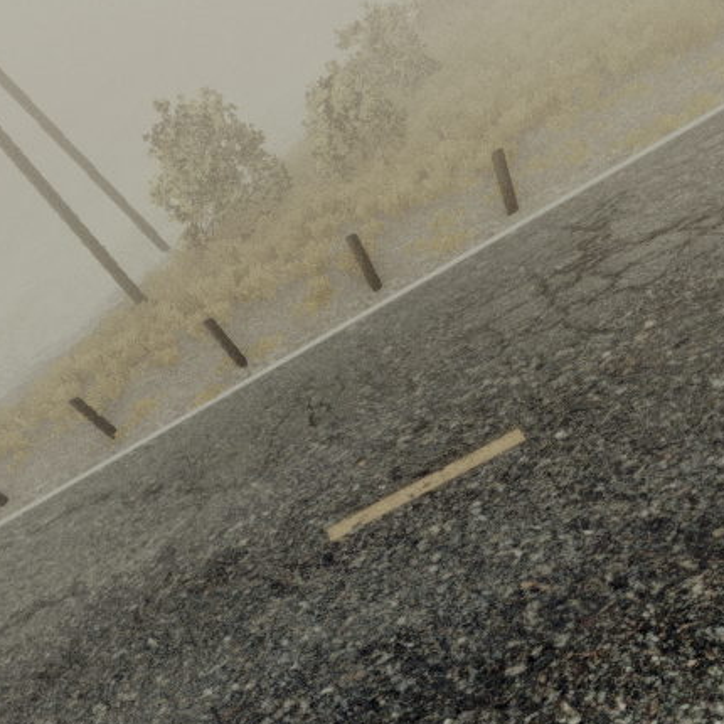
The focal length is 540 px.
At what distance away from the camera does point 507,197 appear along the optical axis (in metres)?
8.64

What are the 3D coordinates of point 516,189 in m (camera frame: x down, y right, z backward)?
(-2.79, 2.54, -9.34)

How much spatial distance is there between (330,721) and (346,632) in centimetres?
72

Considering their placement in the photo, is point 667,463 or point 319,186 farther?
point 319,186

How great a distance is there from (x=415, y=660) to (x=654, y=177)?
6852 mm

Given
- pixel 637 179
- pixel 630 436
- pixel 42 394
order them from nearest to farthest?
pixel 630 436
pixel 637 179
pixel 42 394

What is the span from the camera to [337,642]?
180 inches

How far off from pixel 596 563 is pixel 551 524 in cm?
49

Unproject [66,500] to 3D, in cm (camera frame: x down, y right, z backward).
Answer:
(222, -468, -828)

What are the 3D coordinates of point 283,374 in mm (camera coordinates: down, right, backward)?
(229, -1180, -8130)

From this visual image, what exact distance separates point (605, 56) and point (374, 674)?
37.2 ft

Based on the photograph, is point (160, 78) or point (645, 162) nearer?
point (645, 162)

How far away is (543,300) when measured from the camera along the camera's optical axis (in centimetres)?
668

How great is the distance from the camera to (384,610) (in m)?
4.59

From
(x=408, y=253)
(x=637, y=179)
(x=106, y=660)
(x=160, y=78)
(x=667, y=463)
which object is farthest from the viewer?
(x=160, y=78)

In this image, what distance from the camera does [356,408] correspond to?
6744 millimetres

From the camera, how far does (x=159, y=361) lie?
10.4m

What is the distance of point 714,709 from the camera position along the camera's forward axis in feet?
10.6

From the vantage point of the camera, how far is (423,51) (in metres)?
14.1

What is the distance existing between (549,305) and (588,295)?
43 centimetres

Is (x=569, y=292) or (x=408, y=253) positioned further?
(x=408, y=253)

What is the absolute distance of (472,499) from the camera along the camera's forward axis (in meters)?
5.04

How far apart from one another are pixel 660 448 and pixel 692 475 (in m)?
0.35
